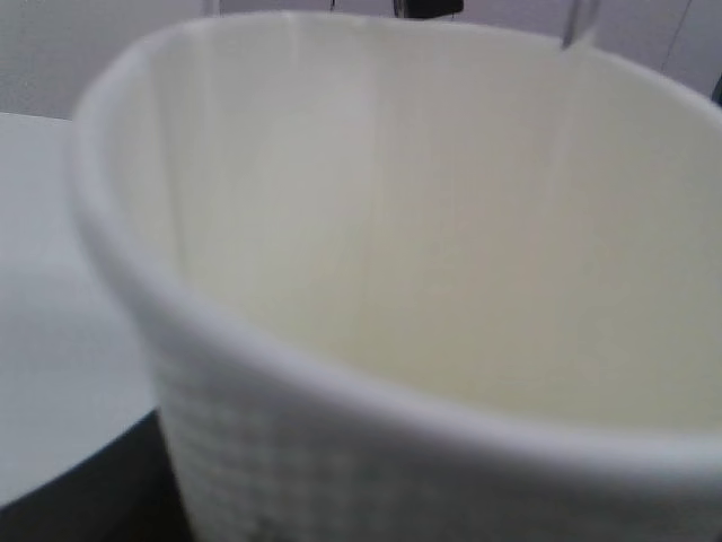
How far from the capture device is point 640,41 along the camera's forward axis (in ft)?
3.499

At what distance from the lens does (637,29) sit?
1060 mm

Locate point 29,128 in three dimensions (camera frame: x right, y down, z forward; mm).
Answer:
(-287, -107, 485)

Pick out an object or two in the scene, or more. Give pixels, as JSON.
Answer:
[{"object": "cup", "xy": [429, 283]}]

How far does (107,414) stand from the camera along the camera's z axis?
0.254 m

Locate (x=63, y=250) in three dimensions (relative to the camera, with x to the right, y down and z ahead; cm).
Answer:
(-18.6, -0.1, 34.9)

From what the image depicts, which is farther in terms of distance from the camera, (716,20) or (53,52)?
(716,20)

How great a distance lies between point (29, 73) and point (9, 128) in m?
0.185

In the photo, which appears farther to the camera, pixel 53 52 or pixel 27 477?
pixel 53 52

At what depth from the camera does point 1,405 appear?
0.248 meters

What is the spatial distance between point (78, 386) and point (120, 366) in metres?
0.021

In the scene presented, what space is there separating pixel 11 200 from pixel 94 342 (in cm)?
16.4

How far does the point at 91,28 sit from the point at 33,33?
0.206ft

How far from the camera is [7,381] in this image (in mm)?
260

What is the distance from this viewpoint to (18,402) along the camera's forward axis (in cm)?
25.1

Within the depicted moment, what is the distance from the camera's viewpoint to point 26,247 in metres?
0.345

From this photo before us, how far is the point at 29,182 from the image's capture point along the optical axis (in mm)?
410

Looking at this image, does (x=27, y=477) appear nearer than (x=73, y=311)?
Yes
